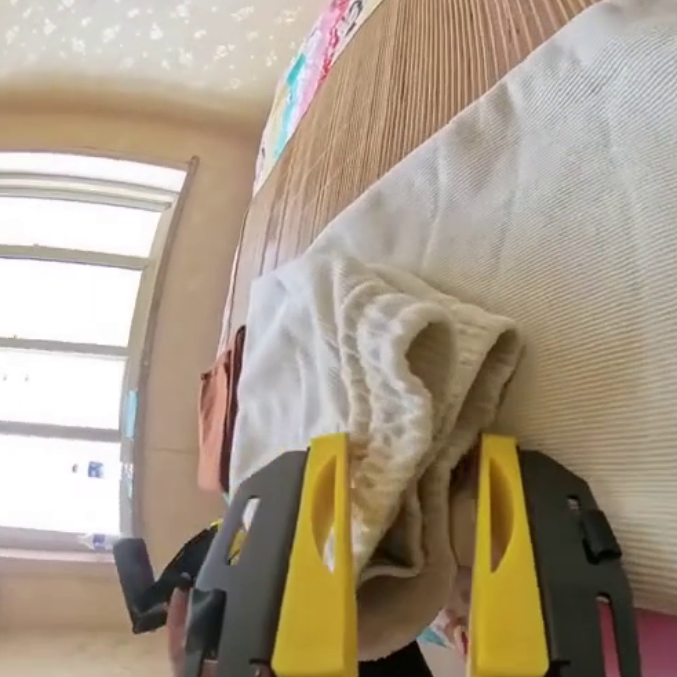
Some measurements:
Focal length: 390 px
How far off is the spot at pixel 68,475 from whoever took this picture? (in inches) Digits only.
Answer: 66.2
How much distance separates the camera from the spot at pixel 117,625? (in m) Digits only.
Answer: 1.425
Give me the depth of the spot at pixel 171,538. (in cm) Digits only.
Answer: 165.1
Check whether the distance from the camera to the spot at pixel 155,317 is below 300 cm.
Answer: Yes.
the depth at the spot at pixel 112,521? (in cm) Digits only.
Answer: 167.4
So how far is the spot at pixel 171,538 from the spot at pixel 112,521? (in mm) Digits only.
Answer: 350
